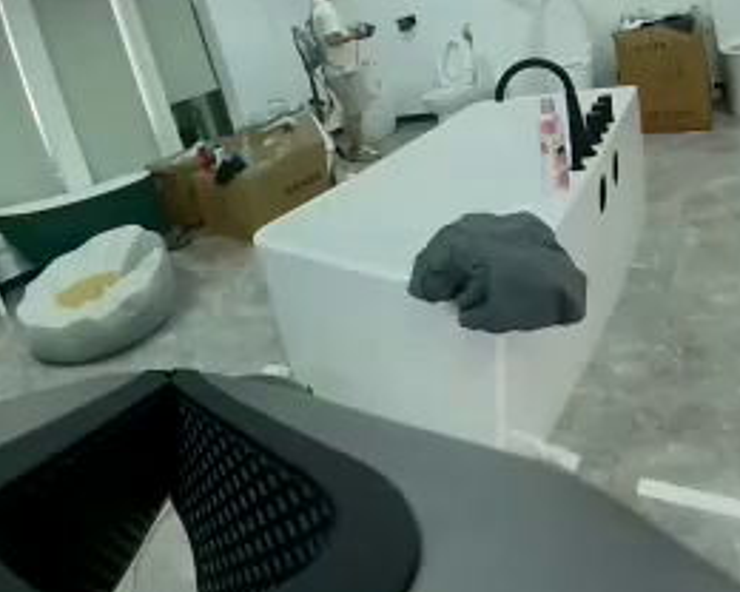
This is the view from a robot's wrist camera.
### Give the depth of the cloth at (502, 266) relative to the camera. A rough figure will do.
The camera sees the cloth at (502, 266) at a depth of 0.69 metres.

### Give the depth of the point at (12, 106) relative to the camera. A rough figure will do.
The camera sees the point at (12, 106) at a depth of 2.17 metres.

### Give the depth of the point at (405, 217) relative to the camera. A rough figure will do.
The camera sees the point at (405, 217) at a depth of 1.60 metres.

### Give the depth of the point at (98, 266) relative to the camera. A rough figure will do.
The camera sees the point at (98, 266) at a depth of 2.00 metres.

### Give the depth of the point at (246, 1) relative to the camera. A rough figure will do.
The camera sees the point at (246, 1) at a depth of 3.43 metres.

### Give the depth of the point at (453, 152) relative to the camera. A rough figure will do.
The camera sees the point at (453, 152) at a depth of 1.81 metres.

